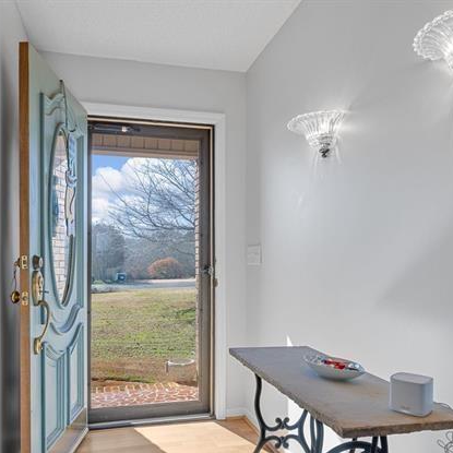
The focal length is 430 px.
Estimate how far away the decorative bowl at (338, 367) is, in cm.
137.1
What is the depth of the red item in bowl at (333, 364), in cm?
138.5
